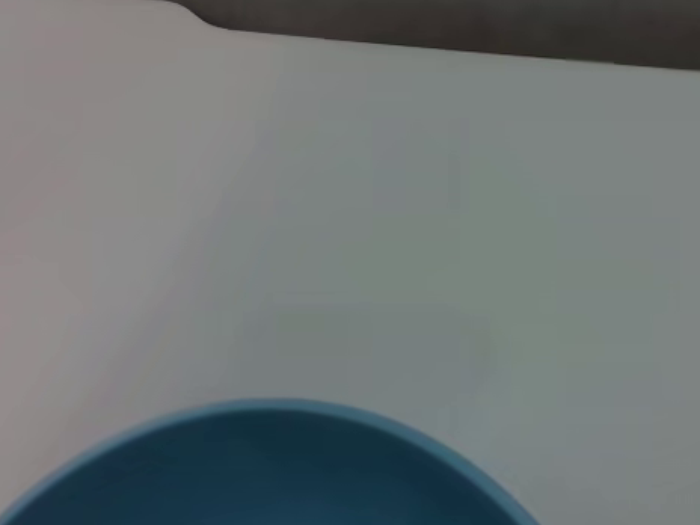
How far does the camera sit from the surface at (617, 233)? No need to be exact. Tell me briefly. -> It's about 0.38 m away.
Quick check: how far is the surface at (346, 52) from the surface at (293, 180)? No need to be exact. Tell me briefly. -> Around 0.10 m, point to point.
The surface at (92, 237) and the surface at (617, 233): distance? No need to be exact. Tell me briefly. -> Roughly 0.23 m.
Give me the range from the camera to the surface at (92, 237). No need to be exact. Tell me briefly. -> Somewhere near 0.42 m.
